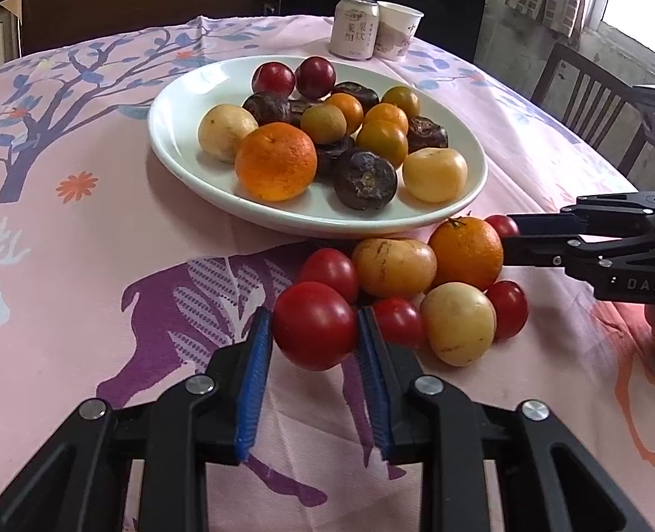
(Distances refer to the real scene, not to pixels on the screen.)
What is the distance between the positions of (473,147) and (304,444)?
242mm

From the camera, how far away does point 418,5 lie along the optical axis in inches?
42.92

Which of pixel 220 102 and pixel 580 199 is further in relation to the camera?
pixel 220 102

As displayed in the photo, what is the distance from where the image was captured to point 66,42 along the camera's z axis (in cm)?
70.6

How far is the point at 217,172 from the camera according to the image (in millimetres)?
220

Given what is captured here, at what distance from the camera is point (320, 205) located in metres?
0.215

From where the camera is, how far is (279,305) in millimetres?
120

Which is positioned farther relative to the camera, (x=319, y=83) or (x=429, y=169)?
(x=319, y=83)

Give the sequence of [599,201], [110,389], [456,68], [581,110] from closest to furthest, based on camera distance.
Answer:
[110,389]
[599,201]
[456,68]
[581,110]

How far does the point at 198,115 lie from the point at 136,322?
0.585 feet

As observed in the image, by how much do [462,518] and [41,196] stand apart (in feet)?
0.908

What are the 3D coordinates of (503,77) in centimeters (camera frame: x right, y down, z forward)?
(85.0, -86.3, 136.4)

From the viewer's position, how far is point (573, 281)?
214 mm

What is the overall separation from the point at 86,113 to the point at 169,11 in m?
0.901

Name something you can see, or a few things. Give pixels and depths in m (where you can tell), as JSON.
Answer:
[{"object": "white plate", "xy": [179, 151]}, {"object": "red cherry tomato", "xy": [315, 326], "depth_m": 0.113}, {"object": "pink tablecloth", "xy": [29, 290], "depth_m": 0.145}]

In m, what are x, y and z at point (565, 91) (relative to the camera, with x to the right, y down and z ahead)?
(1.019, -0.699, 1.122)

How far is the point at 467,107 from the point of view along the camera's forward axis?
38.0cm

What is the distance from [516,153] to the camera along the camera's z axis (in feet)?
1.043
